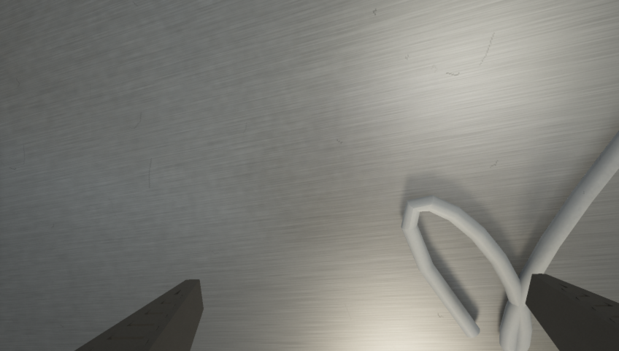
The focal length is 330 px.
In camera coordinates, the point at (434,31) has a depth of 0.103 m.
In camera coordinates, the point at (271,28) has a depth of 0.114 m.
In camera coordinates, the point at (289,291) has a depth of 0.143 m.
In camera coordinates, the point at (377,105) has a depth of 0.113 m.
In camera coordinates, the point at (320,67) has a depth of 0.114 m.
